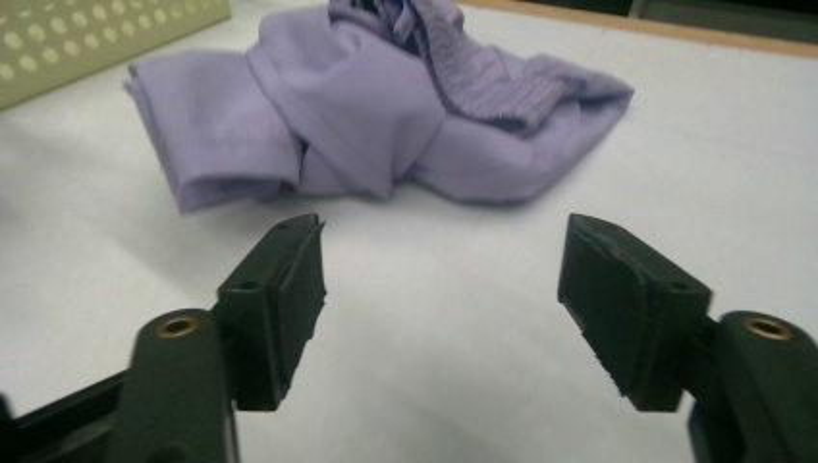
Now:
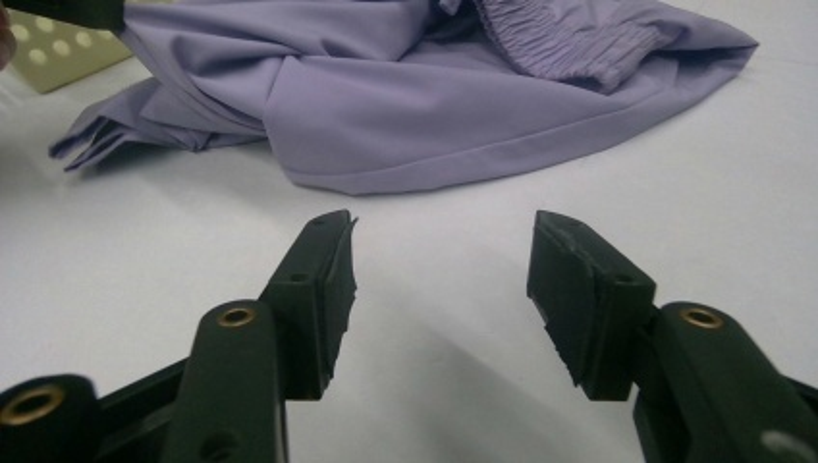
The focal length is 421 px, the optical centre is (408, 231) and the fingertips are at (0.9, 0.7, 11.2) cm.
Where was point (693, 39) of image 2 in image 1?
[590, 89]
